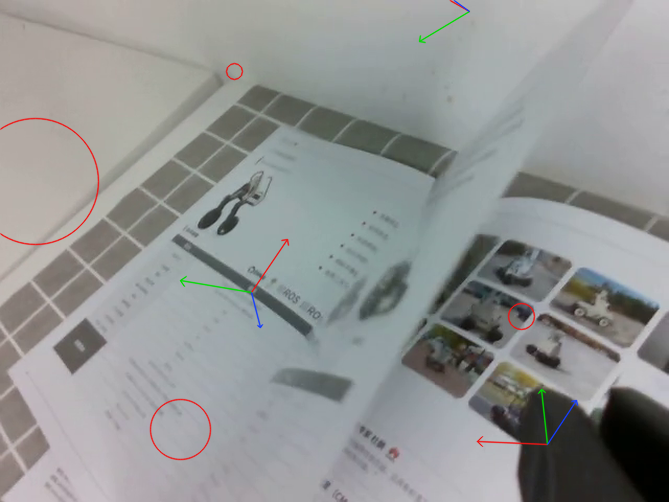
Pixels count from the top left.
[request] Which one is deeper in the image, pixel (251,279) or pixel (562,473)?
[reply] Pixel (251,279)
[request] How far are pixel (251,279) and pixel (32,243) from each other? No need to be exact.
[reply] 246 mm
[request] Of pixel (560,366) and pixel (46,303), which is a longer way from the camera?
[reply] Pixel (46,303)
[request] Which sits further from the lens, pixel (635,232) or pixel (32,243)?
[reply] Pixel (32,243)
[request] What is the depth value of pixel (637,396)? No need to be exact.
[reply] 111 mm
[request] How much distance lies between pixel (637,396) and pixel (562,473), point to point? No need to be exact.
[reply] 32 mm
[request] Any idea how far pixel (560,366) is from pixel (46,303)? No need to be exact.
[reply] 380 mm
